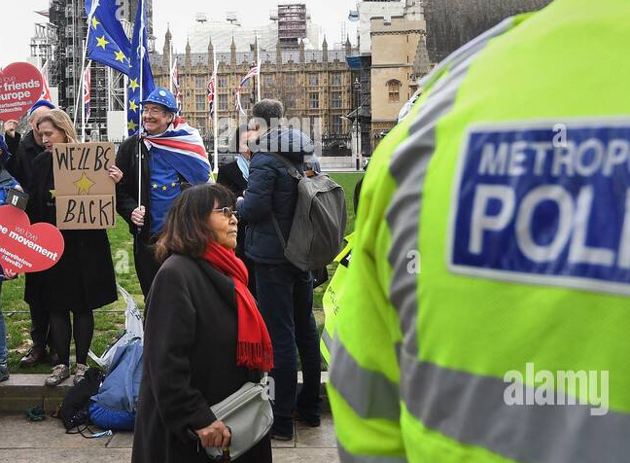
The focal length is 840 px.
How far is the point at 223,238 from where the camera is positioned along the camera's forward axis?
3.49 metres

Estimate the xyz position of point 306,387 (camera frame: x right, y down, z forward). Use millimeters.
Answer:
(-64, 1091, 5956)

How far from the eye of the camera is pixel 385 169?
49.9 inches

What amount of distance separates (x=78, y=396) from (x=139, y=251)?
132 cm

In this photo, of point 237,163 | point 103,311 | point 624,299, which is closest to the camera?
point 624,299

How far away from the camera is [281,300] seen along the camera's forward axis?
565 centimetres

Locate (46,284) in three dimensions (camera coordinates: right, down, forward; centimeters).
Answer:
(-217, 43, 669)

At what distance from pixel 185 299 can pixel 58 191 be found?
3.70 m

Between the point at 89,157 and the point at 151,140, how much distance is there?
1.81ft

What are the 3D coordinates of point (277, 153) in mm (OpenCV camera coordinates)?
(-256, -530, 5625)

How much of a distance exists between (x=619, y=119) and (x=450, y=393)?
0.42 metres

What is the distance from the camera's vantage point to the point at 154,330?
10.5 feet

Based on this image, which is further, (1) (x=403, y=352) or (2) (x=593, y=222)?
(1) (x=403, y=352)

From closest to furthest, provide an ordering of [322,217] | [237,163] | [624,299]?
[624,299] → [322,217] → [237,163]

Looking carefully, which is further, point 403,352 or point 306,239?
point 306,239

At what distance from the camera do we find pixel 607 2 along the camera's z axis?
109 centimetres

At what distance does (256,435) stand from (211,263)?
71cm

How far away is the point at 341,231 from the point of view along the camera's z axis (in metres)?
5.61

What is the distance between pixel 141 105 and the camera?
724 centimetres

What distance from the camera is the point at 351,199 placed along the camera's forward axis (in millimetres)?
22890

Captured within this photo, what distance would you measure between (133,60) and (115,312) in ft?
10.5

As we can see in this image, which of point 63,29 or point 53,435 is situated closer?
point 53,435

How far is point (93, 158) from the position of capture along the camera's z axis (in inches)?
258
